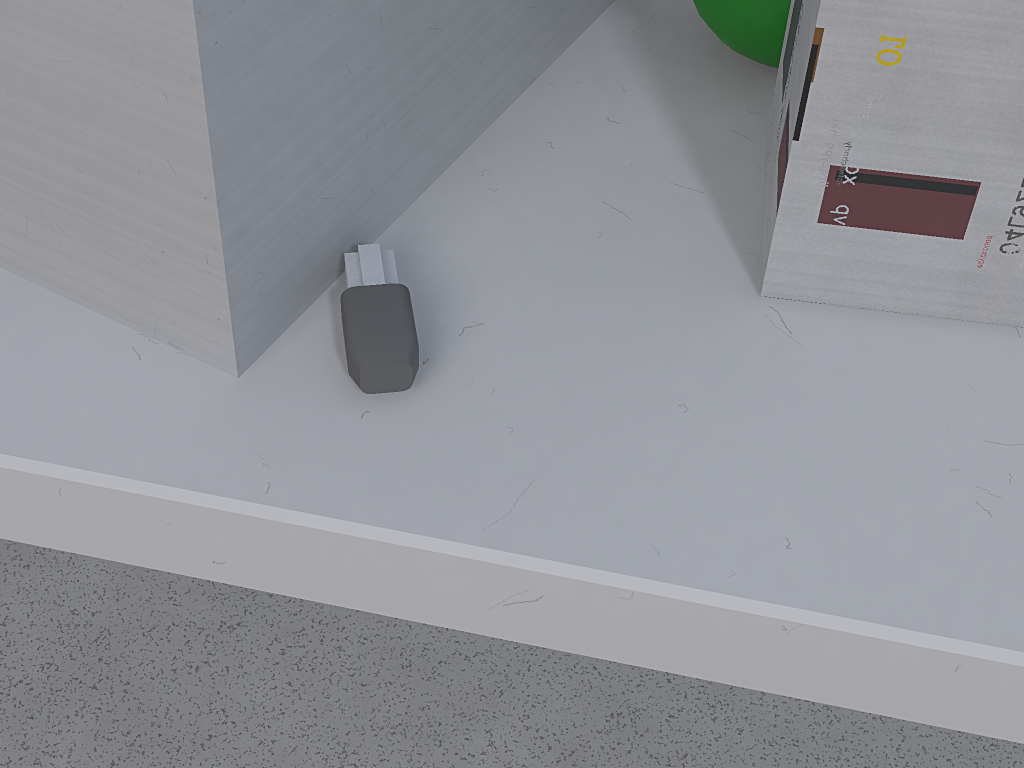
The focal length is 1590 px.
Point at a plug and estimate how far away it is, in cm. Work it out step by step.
Location: (378, 323)
Edges: (342, 323), (412, 314)
Apparent size = √((412 - 342)² + (323 - 314)²) = 71 px
True size ≈ 1.6 cm
Depth = focal length · true size / apparent size = 1590 · 1.6 / 71 = 35.8 cm
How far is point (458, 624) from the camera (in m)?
0.347
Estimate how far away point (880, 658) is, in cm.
32.4
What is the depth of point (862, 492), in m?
0.344
